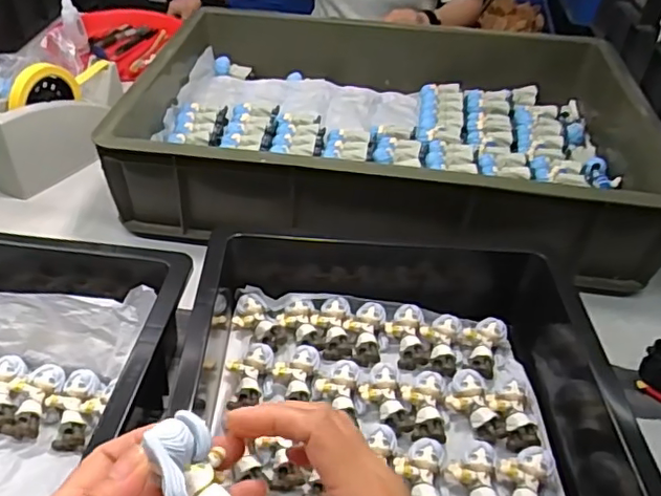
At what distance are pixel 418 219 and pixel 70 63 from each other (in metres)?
0.57

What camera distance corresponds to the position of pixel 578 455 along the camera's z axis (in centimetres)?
44.9

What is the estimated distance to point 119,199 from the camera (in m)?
0.60

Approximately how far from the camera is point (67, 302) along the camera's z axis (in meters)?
0.45

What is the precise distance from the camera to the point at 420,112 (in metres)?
0.77

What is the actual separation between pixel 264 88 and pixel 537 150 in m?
0.37

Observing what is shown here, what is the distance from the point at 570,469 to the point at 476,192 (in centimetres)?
24.9

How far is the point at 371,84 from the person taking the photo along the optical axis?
0.85m

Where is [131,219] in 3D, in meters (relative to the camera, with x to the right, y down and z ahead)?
(-0.214, -0.030, 0.614)

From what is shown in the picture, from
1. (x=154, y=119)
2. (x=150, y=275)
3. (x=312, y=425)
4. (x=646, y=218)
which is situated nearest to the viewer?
(x=312, y=425)

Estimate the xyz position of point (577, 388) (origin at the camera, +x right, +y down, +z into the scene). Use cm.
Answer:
(19.7, 11.3, 47.7)

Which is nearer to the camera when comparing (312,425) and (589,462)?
(312,425)

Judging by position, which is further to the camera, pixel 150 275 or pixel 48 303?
pixel 150 275

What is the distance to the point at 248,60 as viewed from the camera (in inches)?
33.59

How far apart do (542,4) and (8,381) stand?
195.8cm

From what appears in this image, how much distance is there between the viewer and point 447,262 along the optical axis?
1.919 feet

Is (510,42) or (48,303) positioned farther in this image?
(510,42)

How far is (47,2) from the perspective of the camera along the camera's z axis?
39.70 inches

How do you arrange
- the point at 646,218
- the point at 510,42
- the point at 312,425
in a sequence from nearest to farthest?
the point at 312,425 < the point at 646,218 < the point at 510,42

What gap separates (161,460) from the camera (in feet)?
0.77

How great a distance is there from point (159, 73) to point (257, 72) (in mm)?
209

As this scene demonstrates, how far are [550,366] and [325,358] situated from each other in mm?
197

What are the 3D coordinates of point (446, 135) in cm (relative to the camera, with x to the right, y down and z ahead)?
(13.8, -13.4, 72.2)
